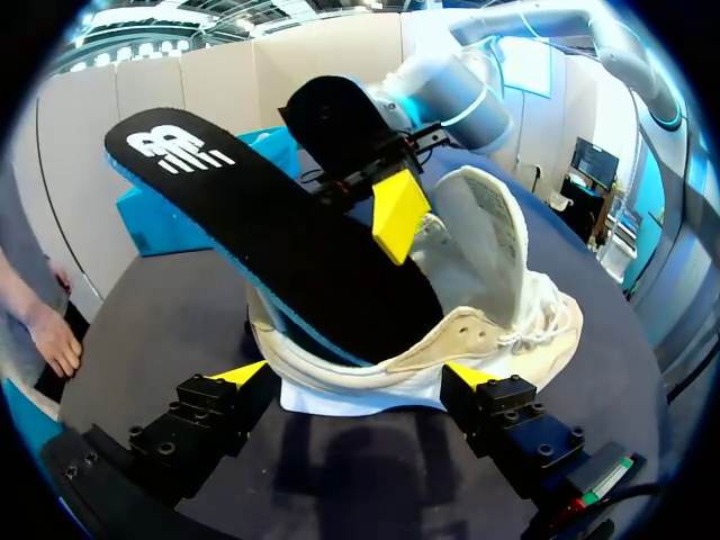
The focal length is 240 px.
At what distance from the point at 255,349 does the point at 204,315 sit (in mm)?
94

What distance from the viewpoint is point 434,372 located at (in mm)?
114

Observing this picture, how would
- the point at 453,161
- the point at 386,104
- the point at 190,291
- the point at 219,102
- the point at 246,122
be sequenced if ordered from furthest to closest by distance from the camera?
1. the point at 246,122
2. the point at 219,102
3. the point at 453,161
4. the point at 190,291
5. the point at 386,104

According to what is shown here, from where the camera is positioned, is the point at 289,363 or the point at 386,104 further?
the point at 386,104

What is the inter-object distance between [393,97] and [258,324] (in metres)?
0.260

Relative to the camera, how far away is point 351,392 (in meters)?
0.124

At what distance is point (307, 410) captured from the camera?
0.525ft

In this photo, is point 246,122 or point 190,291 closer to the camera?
point 190,291

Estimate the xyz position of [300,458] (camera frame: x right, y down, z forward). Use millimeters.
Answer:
(-43, 137, 137)

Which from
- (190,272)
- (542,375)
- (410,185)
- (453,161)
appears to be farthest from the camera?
(453,161)

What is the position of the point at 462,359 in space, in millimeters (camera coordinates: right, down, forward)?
(55, 43, 110)

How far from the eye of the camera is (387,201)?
10.3 cm

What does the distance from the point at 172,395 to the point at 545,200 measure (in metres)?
2.344

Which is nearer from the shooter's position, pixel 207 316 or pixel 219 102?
pixel 207 316

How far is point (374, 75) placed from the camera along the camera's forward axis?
61.83 inches

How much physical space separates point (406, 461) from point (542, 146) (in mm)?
2309

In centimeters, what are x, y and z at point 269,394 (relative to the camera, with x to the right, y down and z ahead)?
(-4.8, 6.5, 11.2)

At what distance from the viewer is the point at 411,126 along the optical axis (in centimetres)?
21.6

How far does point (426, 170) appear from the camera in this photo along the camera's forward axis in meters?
0.570

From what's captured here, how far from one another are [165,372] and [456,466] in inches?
11.46

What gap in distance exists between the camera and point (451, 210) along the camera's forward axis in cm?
12.2

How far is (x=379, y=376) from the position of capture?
0.367 ft

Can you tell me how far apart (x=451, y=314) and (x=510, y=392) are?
0.043 m
